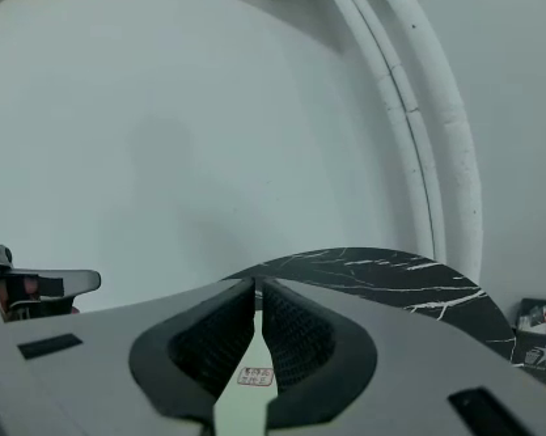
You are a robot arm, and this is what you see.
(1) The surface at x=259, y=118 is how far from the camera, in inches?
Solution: 27.5 inches
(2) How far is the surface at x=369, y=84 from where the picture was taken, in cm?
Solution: 76.1 centimetres
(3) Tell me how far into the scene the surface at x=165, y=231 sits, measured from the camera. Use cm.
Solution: 62.4 centimetres
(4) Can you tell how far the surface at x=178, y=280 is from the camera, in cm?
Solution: 64.8 centimetres
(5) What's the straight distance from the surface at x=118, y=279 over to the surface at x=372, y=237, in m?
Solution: 1.092 metres
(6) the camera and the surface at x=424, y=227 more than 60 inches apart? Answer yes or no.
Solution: no
